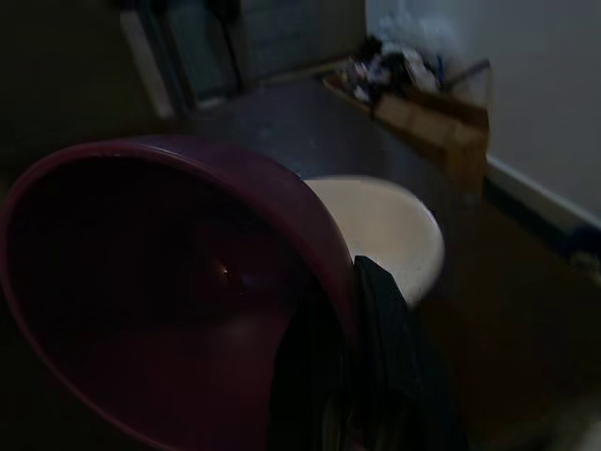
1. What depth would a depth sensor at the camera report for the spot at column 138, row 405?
0.11m.
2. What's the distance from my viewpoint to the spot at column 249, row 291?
0.15m.
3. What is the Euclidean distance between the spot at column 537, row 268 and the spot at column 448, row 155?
0.98m.
